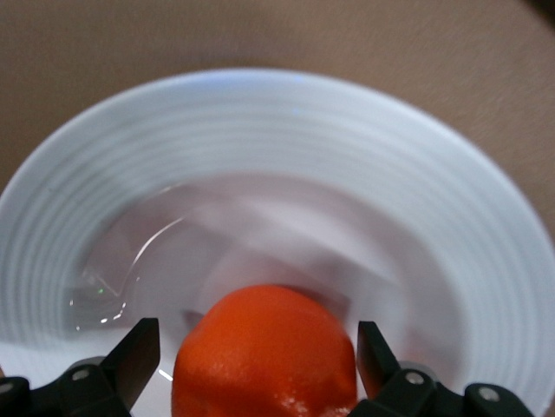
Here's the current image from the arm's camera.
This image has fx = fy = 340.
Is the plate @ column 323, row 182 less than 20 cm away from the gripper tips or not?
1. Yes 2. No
1.
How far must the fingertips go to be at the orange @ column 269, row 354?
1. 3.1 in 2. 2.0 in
2.
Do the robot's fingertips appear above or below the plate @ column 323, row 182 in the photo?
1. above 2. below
2.
